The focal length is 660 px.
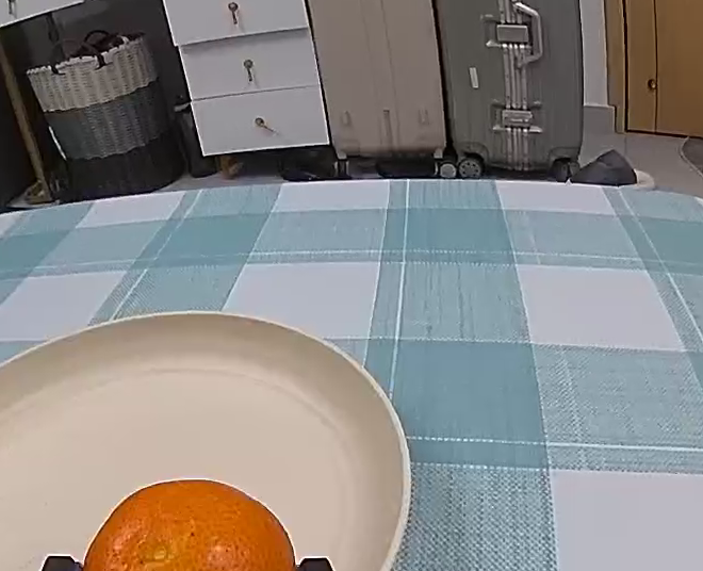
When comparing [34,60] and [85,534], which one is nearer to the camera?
[85,534]

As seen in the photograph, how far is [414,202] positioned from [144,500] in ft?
1.100

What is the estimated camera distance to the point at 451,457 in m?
0.226

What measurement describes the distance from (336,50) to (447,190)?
1199mm

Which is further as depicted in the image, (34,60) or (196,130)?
(34,60)

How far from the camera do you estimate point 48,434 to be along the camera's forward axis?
0.787 ft

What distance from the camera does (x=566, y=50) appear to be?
1.426 metres

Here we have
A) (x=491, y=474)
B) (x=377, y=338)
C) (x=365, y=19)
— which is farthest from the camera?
(x=365, y=19)

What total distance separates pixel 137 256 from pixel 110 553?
12.41 inches

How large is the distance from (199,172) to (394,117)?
564 millimetres

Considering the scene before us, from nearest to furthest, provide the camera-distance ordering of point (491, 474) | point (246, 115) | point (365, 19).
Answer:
point (491, 474)
point (365, 19)
point (246, 115)

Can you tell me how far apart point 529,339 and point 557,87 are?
1354mm

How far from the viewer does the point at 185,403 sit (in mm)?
250

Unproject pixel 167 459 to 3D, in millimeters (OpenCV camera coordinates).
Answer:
(-66, 63, 225)

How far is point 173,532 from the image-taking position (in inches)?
3.93

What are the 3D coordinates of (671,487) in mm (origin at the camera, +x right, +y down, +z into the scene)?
(118, 63, 206)

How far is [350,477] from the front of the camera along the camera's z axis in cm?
20.9

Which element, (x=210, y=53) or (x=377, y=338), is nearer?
(x=377, y=338)

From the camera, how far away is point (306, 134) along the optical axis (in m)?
1.648

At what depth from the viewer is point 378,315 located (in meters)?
0.309

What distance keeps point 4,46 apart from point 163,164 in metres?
0.622

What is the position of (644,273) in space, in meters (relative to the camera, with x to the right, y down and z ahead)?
(0.161, -0.013, 0.332)

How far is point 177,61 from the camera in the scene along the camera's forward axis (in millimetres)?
1751
